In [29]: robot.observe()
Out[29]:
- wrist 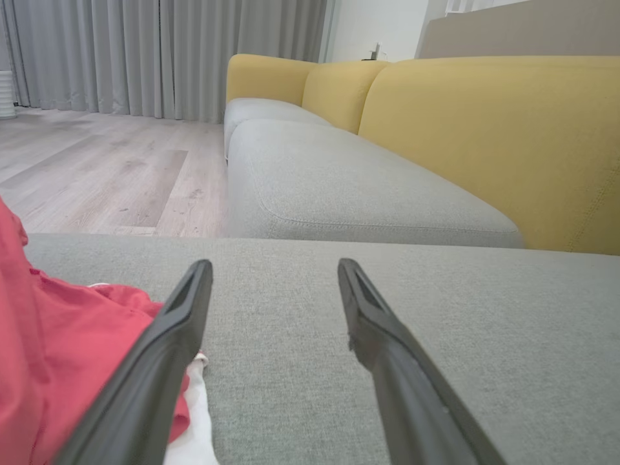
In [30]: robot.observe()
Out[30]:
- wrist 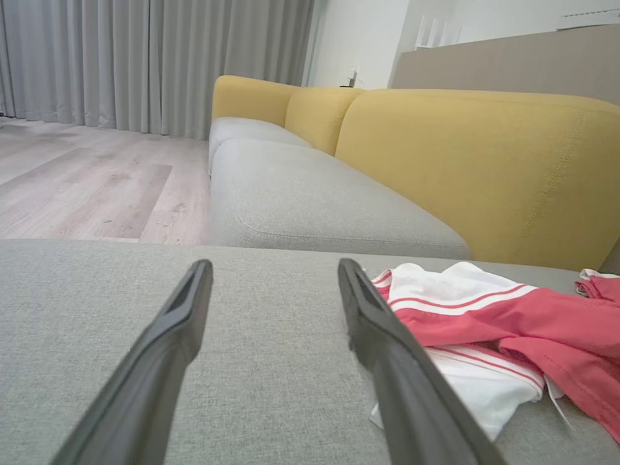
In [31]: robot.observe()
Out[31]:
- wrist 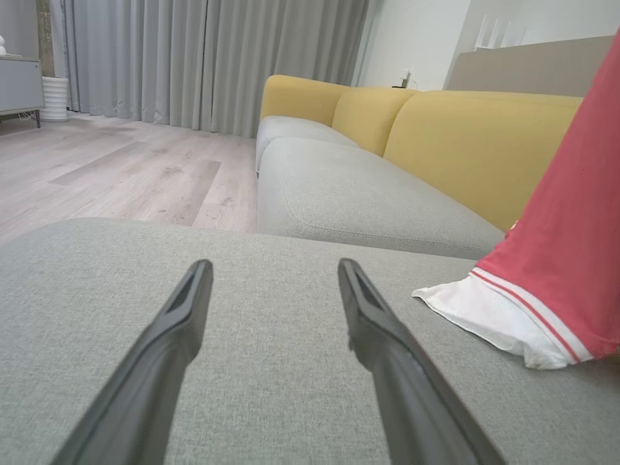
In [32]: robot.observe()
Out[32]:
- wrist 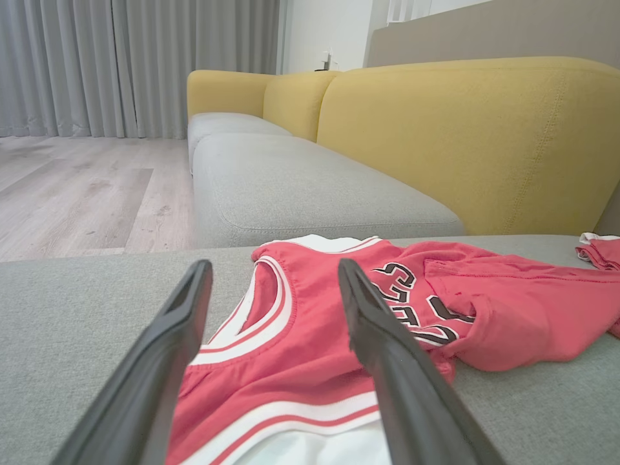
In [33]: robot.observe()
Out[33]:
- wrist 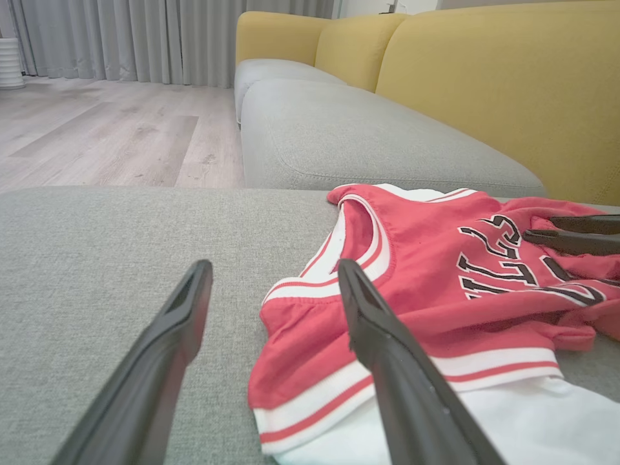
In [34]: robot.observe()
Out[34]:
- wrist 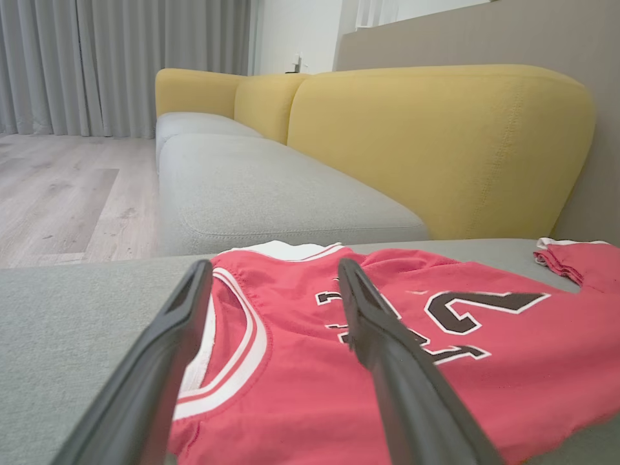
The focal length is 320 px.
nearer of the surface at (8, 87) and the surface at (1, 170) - The surface at (1, 170).
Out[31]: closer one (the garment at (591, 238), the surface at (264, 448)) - The surface at (264, 448).
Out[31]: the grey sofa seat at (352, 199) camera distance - 73 cm.
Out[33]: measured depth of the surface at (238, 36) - 246 cm.
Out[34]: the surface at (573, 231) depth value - 81 cm.
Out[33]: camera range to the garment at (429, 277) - 20 cm.
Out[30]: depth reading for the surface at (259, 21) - 320 cm.
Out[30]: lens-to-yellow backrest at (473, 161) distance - 84 cm.
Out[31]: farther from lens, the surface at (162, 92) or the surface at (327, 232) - The surface at (162, 92).
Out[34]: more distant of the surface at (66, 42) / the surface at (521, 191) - The surface at (66, 42).
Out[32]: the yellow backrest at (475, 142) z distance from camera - 77 cm.
